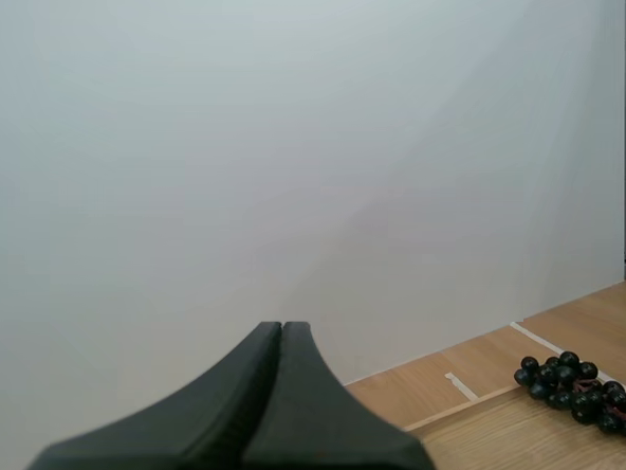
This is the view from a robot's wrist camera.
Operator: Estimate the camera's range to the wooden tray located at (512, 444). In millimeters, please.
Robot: About 447 mm.
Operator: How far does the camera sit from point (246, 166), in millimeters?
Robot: Depth: 515 mm.
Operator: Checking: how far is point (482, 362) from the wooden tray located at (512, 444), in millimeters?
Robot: Roughly 169 mm in a straight line.
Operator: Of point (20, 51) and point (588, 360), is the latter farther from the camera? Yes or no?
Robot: yes
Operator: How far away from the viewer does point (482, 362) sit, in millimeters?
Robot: About 607 mm.
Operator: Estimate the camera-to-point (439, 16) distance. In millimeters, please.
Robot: Around 536 mm.
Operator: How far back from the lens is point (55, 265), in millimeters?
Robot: 483 mm from the camera.
